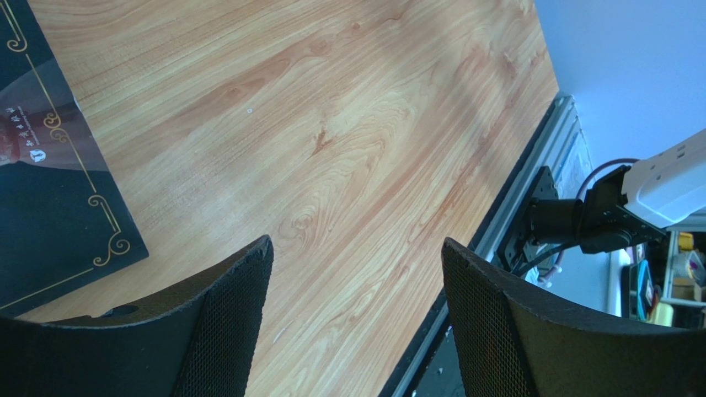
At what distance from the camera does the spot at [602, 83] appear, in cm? 62.5 cm
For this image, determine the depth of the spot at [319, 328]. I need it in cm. 27.1 cm
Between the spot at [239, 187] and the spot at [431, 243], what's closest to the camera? The spot at [239, 187]
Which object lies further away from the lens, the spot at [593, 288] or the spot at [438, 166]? The spot at [593, 288]
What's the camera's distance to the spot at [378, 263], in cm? 31.5 cm
